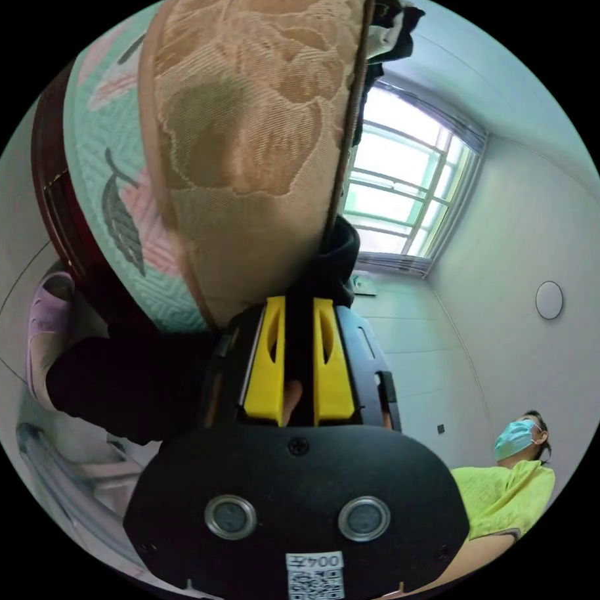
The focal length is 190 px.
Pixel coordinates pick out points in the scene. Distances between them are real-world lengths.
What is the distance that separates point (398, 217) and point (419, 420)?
10.689ft

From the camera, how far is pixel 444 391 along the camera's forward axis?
207.3 centimetres

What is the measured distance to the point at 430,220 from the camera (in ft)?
9.12

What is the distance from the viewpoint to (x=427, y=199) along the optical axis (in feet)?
8.07

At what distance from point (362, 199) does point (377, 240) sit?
914mm

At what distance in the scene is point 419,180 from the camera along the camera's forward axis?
2.28m

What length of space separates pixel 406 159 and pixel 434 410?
3.69 metres

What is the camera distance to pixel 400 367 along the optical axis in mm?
2368

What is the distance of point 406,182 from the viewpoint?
2.35 meters

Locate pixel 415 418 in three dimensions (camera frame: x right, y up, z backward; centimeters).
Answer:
(155.5, -157.0, -187.1)

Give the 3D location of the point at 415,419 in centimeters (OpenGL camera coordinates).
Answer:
(154.2, -157.5, -186.7)

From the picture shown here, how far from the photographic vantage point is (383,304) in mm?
3160

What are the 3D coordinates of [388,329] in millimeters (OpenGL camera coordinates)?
(1461, -484, -2812)

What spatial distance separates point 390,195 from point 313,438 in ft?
11.27

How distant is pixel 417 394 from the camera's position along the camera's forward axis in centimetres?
209.4

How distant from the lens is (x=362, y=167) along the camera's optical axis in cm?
226.8

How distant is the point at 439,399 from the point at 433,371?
18.18 inches
